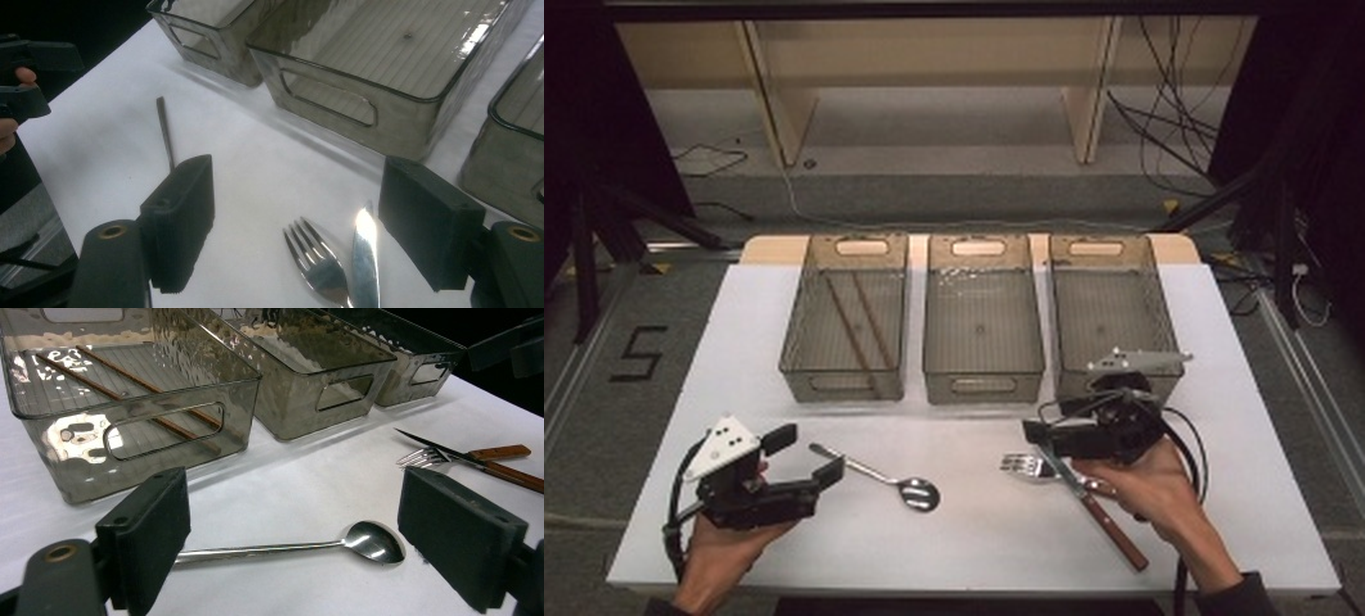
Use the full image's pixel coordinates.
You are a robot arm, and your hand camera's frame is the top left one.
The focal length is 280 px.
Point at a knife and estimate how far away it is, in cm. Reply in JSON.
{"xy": [365, 260], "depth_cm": 17.7}
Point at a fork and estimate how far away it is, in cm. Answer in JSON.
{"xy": [318, 263], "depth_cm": 18.1}
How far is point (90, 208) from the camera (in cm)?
28.9
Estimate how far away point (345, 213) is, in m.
0.205
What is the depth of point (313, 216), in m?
0.212
